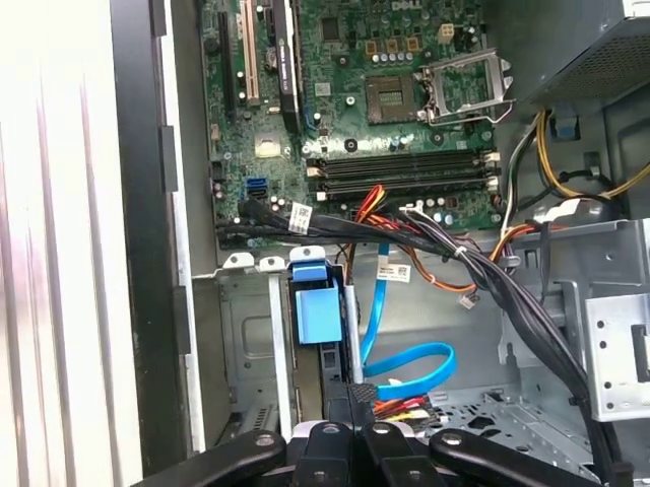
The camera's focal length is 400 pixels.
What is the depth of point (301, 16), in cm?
35.2
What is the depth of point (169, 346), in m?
0.181
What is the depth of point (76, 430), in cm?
34.8
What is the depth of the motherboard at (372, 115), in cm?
34.2
